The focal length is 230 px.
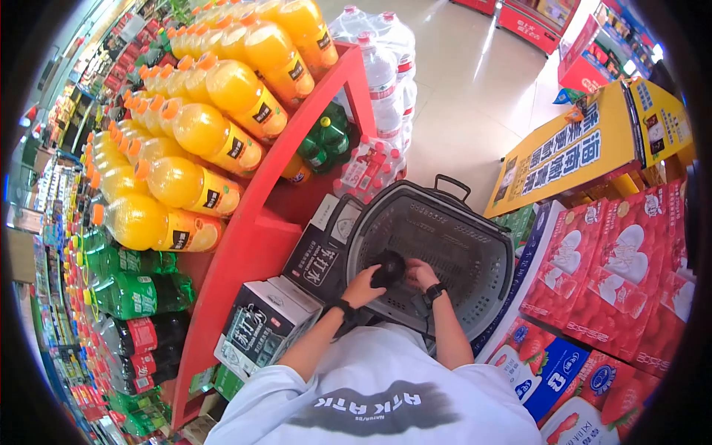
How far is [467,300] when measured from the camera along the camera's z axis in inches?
28.67

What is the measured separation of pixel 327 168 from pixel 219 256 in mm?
575

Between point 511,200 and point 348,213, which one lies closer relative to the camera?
point 348,213

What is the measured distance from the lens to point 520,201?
752 millimetres

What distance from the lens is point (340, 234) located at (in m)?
0.754

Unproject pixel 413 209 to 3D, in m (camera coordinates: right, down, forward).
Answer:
(0.191, -0.029, 0.724)

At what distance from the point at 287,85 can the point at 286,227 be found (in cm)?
40.9

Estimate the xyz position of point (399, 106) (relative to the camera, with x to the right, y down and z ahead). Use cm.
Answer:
(18.3, -45.8, 84.4)

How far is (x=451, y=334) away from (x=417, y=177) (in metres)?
1.006

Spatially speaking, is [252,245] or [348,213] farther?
[348,213]

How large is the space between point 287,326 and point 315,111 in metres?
0.530

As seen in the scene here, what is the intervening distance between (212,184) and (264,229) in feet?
0.717

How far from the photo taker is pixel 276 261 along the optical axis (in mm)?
682

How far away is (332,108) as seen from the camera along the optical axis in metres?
0.725

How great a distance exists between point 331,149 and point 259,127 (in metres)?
0.388

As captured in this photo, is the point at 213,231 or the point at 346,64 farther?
the point at 346,64

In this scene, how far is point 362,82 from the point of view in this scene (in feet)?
1.883

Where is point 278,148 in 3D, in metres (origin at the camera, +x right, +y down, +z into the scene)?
(-0.159, -0.145, 0.438)

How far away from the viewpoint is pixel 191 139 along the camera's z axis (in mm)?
292

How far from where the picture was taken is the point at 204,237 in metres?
0.382

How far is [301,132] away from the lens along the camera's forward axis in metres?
0.465

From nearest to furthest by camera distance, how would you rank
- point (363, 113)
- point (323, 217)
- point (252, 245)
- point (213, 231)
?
point (213, 231) < point (252, 245) < point (363, 113) < point (323, 217)

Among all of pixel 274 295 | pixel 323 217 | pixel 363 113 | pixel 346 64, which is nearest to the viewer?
pixel 346 64
